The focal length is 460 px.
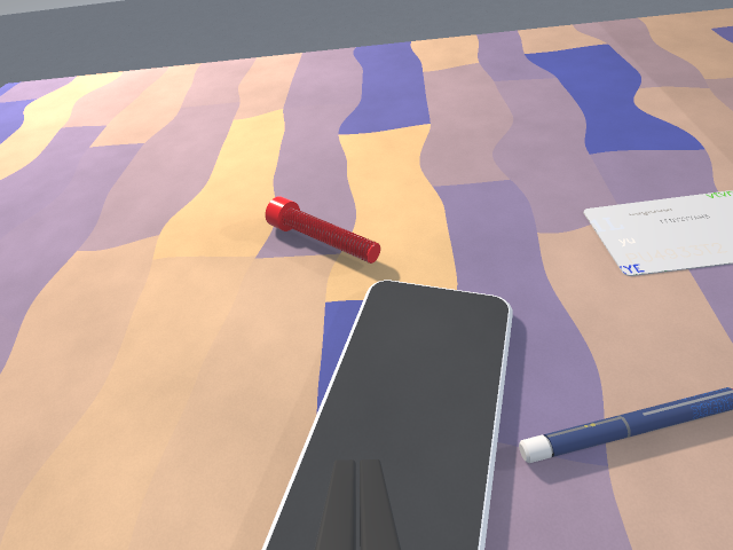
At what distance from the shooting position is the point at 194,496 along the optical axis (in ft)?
0.571

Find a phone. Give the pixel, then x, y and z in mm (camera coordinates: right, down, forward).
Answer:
[410, 417], at (17, 55, 178)

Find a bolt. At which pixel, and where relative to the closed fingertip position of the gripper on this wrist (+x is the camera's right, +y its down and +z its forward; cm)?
[320,229], offset (-2.4, -7.2, 15.2)

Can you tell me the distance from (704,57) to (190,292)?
440mm

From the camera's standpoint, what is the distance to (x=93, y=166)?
36.6cm

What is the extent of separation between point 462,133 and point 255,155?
0.155m

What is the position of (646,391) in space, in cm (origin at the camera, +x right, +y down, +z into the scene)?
(11.2, 4.6, 18.4)

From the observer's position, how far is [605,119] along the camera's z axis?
1.085 ft

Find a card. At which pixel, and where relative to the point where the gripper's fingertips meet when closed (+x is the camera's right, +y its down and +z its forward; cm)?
(667, 233), offset (16.0, -6.9, 13.7)

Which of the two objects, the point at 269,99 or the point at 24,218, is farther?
the point at 269,99

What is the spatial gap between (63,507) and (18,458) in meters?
0.036

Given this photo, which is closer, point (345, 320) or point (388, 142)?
point (345, 320)

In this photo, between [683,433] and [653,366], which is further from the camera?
[653,366]

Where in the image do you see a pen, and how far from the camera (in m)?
[627, 425], 0.167 m

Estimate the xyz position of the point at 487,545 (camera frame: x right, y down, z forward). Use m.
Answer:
(0.040, 0.089, 0.152)

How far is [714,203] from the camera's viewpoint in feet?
0.837

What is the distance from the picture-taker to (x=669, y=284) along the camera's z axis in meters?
0.220

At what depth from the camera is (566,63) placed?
403 mm

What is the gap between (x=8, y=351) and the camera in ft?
0.778

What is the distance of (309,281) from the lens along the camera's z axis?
248 millimetres

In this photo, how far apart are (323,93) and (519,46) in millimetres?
195
